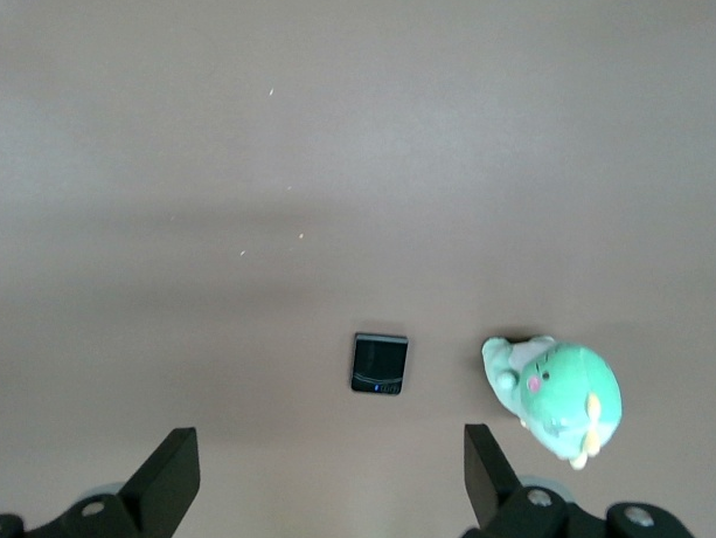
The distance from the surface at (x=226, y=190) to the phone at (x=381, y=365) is 31 centimetres.
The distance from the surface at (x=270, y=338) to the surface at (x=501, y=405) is 34 centimetres.
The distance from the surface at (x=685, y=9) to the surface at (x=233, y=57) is 56 centimetres.
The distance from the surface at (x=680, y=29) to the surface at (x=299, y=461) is 76 centimetres.
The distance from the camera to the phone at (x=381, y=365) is 62 centimetres.
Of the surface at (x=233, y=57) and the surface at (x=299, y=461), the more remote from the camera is the surface at (x=299, y=461).
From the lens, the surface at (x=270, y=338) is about 62 centimetres away.
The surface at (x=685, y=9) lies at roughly 55 centimetres from the camera.
